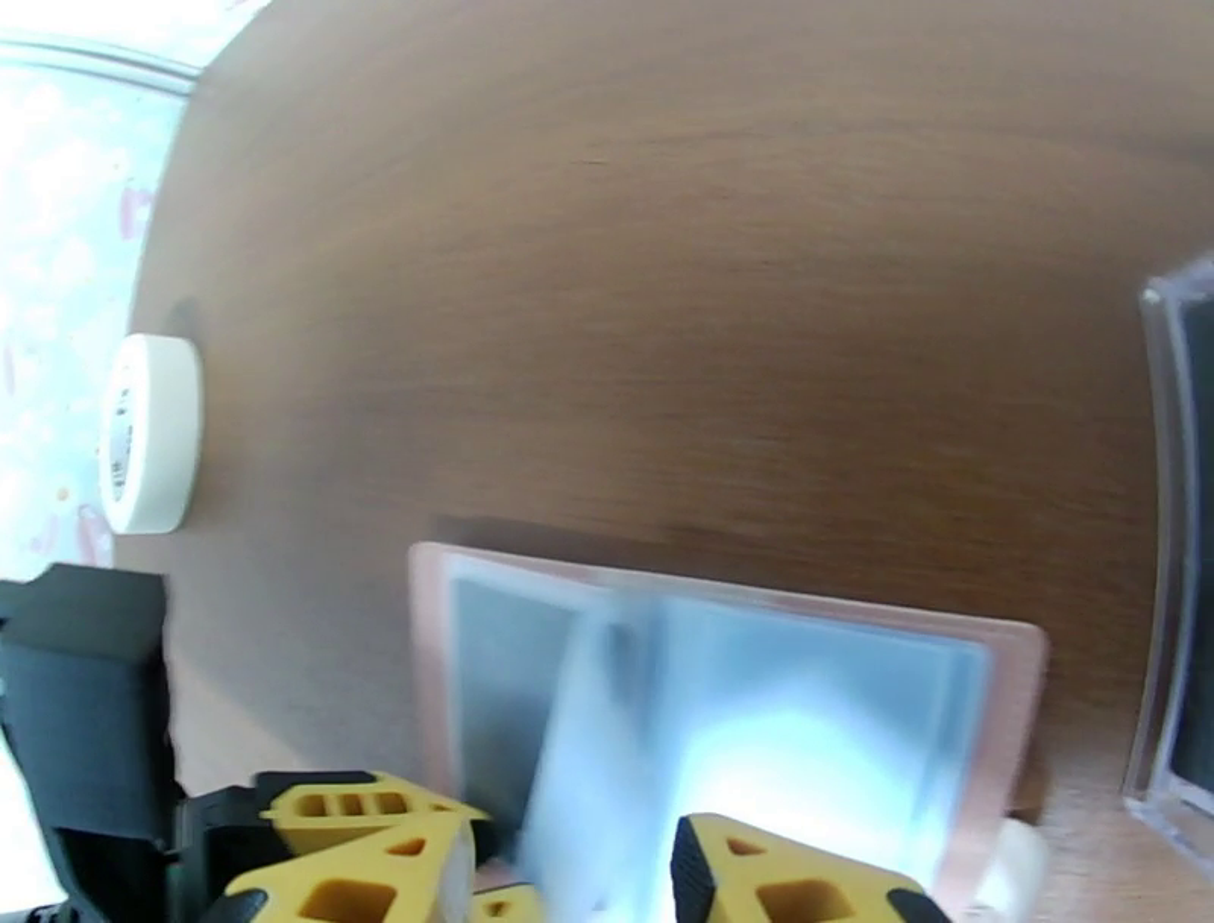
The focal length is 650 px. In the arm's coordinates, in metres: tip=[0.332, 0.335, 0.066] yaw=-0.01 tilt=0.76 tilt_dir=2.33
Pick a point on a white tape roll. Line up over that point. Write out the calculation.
White tape roll: at (154, 392)
Spot straight below the gripper: (734, 736)
Error right in the picture: about -0.287 m
Error up in the picture: about 0.115 m
Picture right, in the arm's axes = (cos(yaw), sin(yaw)) = (cos(-0.01), sin(-0.01)) = (1.000, -0.010)
Picture up, in the arm's axes = (-sin(yaw), cos(yaw)) = (0.010, 1.000)
Move = error right * picture right + error up * picture up = -0.287 * (1.000, -0.010) + 0.115 * (0.010, 1.000) = (-0.286, 0.118) m
New position = tip + move = (0.332, 0.335) + (-0.286, 0.118) = (0.046, 0.453) m
Distance to move = sqrt((-0.286)^2 + 0.118^2) = 0.309 m
Lined up to begin with (within 0.02 m)? 0.309 >= 0.02, so no
